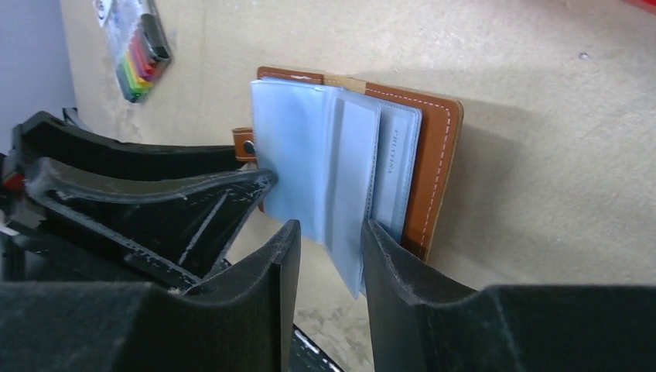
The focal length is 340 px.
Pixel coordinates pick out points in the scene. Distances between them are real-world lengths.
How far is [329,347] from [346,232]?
12.1 centimetres

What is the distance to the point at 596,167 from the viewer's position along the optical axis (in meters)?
0.118

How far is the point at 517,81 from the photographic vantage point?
128 millimetres

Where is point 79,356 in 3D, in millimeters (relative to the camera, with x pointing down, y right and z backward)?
(15, -23, -30)

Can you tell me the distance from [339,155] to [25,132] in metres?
0.160

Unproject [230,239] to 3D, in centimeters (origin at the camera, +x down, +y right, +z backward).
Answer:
(2.9, -6.4, -20.7)

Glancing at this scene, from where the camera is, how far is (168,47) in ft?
0.971

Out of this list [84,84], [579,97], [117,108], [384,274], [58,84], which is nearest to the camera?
[384,274]

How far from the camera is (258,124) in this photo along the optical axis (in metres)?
0.205

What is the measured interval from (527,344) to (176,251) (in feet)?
0.615

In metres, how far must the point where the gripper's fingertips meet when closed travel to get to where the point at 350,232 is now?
0.019

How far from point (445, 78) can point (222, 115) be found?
183 millimetres

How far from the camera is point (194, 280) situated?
19.0 cm

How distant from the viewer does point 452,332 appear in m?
0.044

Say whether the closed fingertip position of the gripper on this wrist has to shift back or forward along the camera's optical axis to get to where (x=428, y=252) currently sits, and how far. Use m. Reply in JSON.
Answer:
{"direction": "back", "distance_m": 0.023}

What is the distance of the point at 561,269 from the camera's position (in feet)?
0.435

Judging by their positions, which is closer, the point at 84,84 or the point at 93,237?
the point at 93,237

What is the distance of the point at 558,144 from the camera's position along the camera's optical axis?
0.406 ft

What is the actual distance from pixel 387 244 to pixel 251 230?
0.190 metres

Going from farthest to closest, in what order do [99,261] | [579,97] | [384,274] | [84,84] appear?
[84,84] > [99,261] > [579,97] > [384,274]

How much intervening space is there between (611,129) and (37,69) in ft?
2.356

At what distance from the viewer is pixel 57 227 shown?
149 mm

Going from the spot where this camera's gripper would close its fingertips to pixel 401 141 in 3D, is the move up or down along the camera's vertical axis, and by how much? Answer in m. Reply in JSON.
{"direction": "up", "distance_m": 0.034}

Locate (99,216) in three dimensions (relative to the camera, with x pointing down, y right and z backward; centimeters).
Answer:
(1.1, -10.8, -15.3)

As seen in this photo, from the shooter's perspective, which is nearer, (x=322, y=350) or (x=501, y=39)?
(x=501, y=39)

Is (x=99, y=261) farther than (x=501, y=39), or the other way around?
(x=99, y=261)

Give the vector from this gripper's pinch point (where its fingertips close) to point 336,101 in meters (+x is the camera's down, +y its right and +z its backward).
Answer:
(-0.057, 0.003, -0.006)
